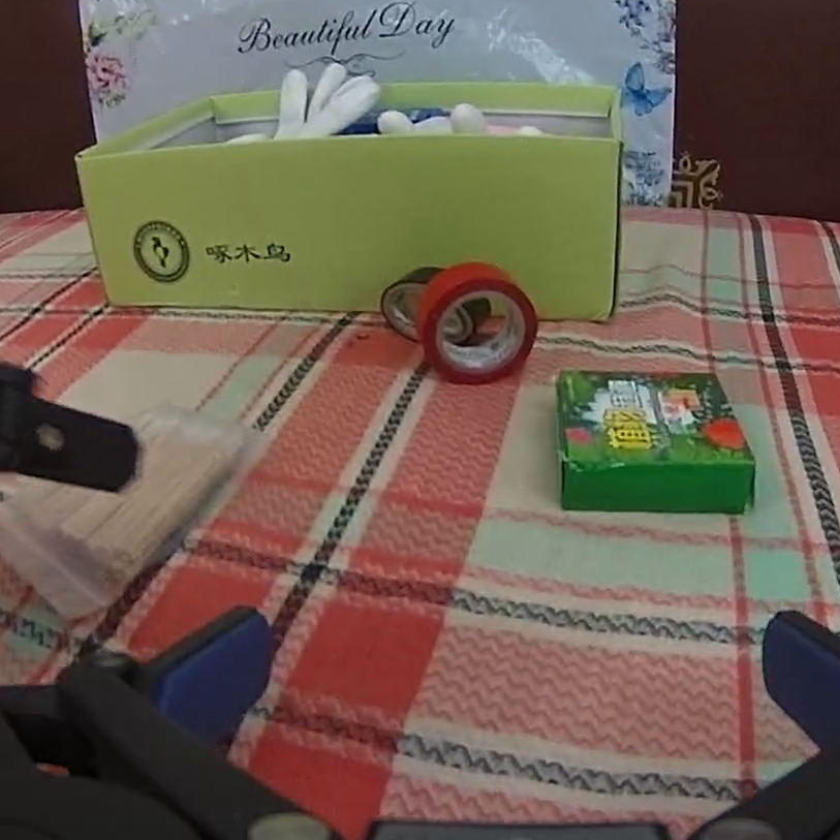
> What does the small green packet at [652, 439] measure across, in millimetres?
Roughly 62 mm
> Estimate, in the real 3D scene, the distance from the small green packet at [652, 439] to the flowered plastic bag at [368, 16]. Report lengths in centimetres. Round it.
Roughly 42 cm
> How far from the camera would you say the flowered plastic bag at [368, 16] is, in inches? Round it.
Roughly 19 in
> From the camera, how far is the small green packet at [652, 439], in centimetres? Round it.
Roughly 24 cm
